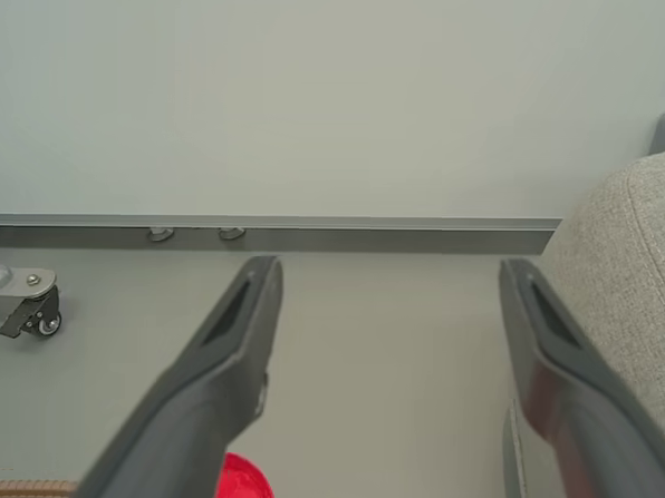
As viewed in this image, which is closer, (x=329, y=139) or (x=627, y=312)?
(x=627, y=312)

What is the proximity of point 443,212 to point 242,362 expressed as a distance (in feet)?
2.052

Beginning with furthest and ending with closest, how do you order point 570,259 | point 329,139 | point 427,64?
point 329,139
point 427,64
point 570,259

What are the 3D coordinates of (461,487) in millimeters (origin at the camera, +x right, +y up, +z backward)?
(122, -226, -514)

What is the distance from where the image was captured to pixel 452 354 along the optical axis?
628 mm

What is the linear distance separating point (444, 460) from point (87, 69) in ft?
1.849

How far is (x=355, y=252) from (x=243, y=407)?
68.8 centimetres

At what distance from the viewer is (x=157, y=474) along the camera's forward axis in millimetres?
69

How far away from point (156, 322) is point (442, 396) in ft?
1.205

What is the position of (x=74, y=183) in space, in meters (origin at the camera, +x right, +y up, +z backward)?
(-0.333, 0.085, -0.725)

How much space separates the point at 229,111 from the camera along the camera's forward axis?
62.9 cm

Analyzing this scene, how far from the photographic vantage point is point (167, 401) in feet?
0.257

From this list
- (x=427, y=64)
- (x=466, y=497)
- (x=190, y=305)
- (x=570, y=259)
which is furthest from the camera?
(x=190, y=305)

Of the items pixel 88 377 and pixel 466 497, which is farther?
pixel 88 377

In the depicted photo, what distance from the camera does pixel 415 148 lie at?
0.633 meters

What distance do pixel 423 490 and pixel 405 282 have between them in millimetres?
274

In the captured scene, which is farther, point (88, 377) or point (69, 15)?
point (88, 377)

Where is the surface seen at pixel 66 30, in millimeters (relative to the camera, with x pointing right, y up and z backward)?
(-281, 232, -584)

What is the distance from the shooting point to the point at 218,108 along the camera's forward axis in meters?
0.627

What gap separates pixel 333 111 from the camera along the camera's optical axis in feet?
2.013

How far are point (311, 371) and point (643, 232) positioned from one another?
42.1 cm

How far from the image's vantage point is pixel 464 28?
0.533 meters

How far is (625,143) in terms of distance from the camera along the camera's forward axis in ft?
1.948
